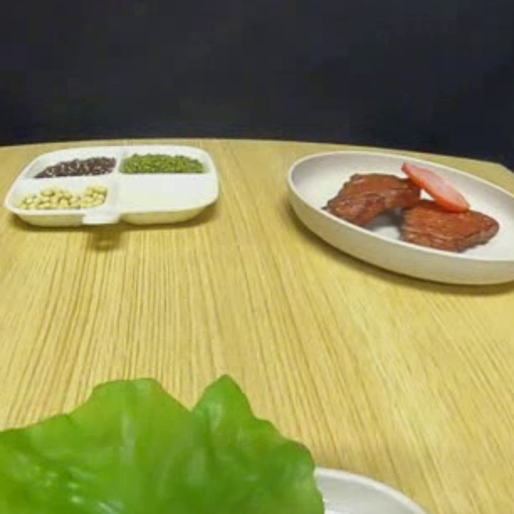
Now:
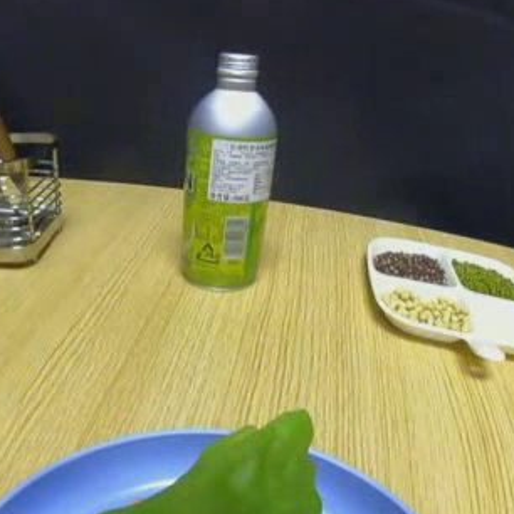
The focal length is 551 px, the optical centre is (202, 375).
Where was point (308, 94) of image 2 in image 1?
[9, 44]
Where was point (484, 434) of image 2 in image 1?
[81, 301]
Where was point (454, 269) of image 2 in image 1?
[125, 161]
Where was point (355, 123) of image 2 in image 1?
[49, 58]
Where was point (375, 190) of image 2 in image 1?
[85, 118]
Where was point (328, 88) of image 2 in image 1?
[18, 32]
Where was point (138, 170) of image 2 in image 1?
out of view
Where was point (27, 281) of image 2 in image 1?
out of view
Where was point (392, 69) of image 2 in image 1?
out of view
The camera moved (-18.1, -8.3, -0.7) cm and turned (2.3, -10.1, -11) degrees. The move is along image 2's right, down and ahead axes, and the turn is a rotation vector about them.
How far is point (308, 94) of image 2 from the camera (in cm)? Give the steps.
In image 1: (9, 44)
Lens distortion: too large to triangulate
Depth ≈ 55.9 cm
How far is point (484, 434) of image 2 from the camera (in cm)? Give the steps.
In image 1: (81, 301)
Lens distortion: too large to triangulate
Depth ≈ 31.0 cm
